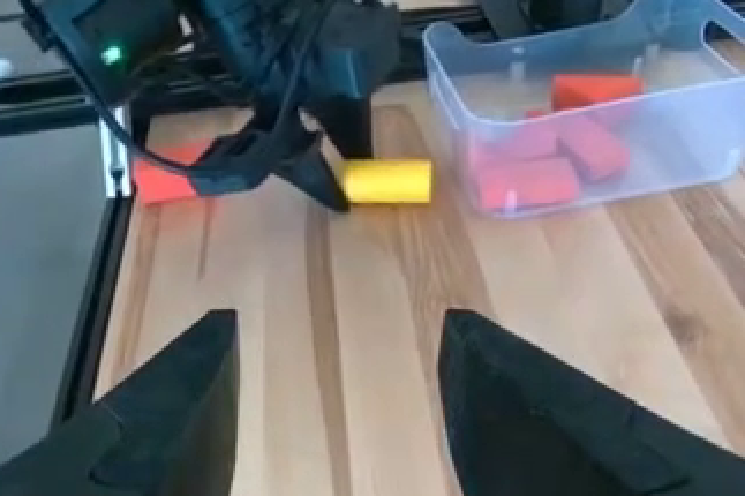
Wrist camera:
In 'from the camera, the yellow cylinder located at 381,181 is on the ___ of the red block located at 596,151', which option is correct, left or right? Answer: Left.
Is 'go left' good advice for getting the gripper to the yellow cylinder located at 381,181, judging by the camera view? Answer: No.
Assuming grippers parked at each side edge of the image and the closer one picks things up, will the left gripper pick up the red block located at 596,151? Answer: No.
